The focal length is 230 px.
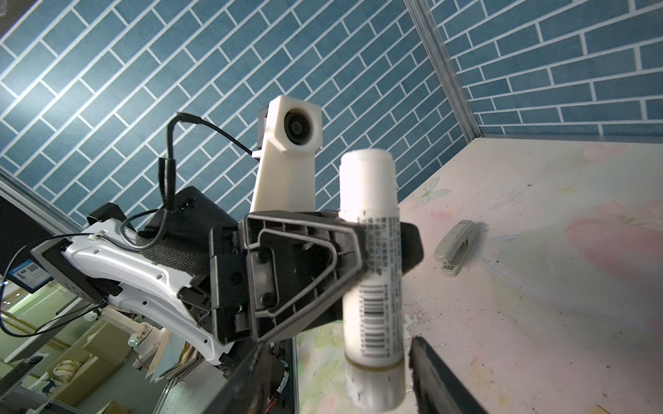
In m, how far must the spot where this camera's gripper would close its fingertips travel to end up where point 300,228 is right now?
0.05

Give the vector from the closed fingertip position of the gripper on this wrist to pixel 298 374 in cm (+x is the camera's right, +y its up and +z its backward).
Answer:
(-8.0, -25.3, -38.7)

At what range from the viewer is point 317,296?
9.6 cm

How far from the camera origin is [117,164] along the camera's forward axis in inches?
22.80

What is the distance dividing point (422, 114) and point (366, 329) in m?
0.74

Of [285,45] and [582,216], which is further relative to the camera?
[285,45]

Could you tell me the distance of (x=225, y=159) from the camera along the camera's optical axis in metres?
0.63

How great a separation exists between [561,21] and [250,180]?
708 mm

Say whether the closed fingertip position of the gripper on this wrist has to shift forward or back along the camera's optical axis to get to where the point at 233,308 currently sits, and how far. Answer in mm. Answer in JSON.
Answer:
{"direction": "forward", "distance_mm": 38}

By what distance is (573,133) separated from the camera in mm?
495

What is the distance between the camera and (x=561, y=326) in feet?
0.90

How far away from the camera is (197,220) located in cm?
19.7

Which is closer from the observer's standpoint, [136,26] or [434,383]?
[434,383]

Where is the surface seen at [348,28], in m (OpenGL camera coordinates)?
(0.029, 0.455, -0.600)

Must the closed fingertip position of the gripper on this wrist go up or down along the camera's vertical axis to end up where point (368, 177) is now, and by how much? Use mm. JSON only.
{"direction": "up", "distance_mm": 65}

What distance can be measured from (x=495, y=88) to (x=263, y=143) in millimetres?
671

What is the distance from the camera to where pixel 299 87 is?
24.25 inches

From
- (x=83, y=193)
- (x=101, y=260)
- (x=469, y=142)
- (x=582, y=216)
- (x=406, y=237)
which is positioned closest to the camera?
(x=406, y=237)

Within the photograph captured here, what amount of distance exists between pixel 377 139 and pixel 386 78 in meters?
0.16

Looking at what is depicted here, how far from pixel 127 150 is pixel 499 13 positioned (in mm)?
878

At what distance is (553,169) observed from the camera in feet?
1.45

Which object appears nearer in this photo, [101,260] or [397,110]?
[101,260]

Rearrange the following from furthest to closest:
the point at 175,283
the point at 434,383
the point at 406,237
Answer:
the point at 175,283 → the point at 406,237 → the point at 434,383

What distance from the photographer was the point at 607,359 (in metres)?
0.24

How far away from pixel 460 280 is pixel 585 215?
19.8cm

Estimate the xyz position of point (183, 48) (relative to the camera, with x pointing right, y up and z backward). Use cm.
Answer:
(-35.5, 36.6, -54.1)

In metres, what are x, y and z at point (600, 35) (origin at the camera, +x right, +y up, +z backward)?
(0.409, 0.267, -0.364)
